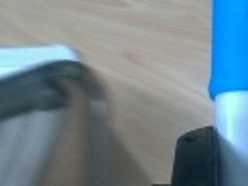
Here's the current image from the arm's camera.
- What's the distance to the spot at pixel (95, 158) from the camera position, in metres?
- Roughly 0.192 m
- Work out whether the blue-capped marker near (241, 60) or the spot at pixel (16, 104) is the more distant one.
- The spot at pixel (16, 104)
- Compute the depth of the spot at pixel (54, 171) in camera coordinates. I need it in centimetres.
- Roughly 36.7 cm
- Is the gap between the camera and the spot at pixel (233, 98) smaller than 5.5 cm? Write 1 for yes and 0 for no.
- 0
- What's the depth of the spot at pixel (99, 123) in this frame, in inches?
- Roughly 7.9 in
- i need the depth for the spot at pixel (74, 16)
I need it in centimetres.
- Roughly 47.6 cm
